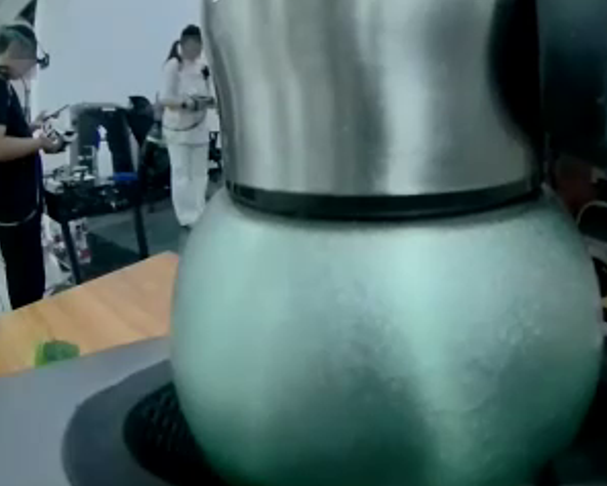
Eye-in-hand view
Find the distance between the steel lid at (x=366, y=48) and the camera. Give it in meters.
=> 0.041 m
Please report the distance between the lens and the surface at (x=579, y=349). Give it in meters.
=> 0.039 m
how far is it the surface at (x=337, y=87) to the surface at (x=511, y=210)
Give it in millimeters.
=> 37 mm
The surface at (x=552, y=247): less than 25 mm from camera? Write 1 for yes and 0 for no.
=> 0
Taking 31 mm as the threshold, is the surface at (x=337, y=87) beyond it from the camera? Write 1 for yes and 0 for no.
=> 1
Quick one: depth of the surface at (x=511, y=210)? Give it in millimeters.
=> 46 mm
